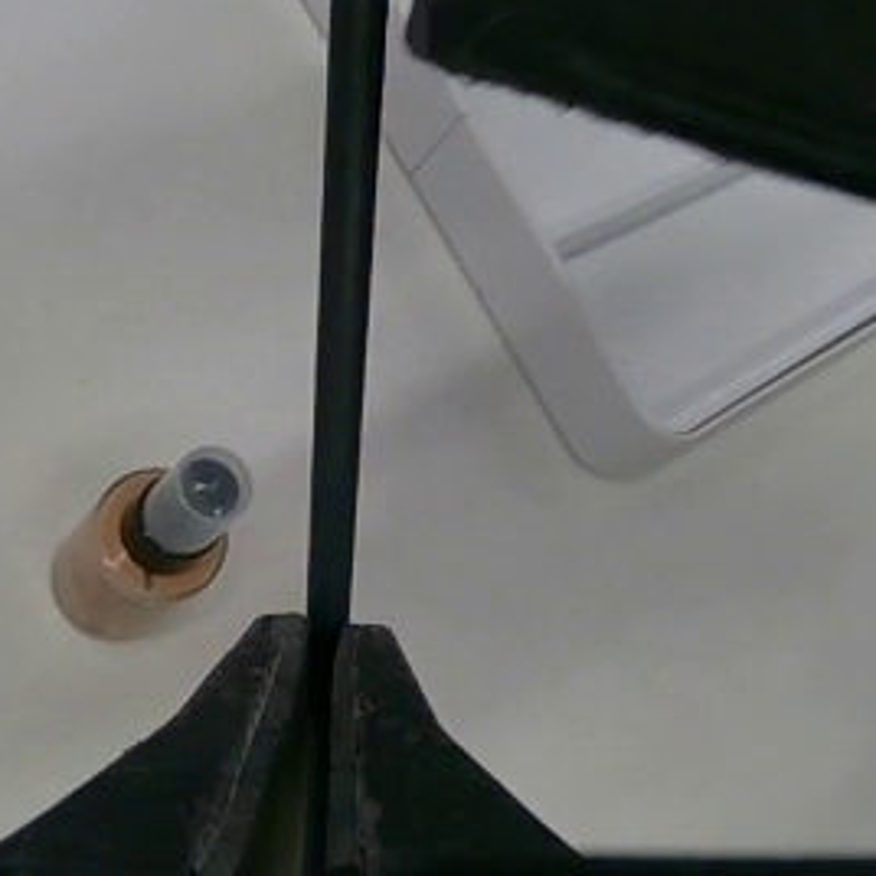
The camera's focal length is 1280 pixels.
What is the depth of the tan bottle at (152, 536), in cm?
32.7
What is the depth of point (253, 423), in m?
0.410
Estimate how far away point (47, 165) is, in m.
0.406
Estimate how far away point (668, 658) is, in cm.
45.5
